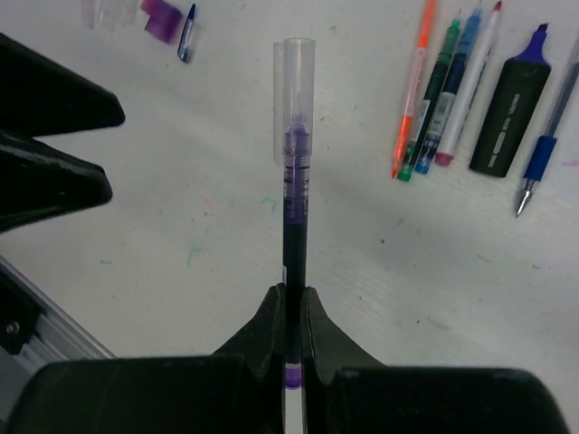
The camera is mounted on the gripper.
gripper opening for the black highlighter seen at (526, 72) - 2.6 cm
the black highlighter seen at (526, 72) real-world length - 9.9 cm
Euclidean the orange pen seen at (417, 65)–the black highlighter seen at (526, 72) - 6.8 cm
